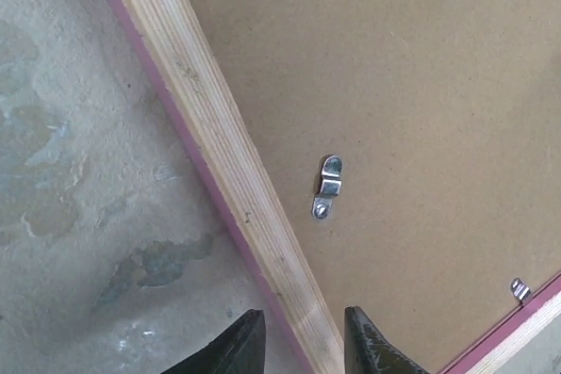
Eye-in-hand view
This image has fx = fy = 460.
The estimated depth of the small metal clip at pixel (330, 173) from the camera is 16.2 centimeters.
I need to move sideways to line up with the wood strip at pixel (151, 6), and the move is 3.7 centimeters left.
The z-distance from the camera to the wood strip at pixel (151, 6) is 11.4 centimeters.
Relative to the jaws, the side-to-side position of the small metal clip at pixel (330, 173) is 0.8 centimeters right.
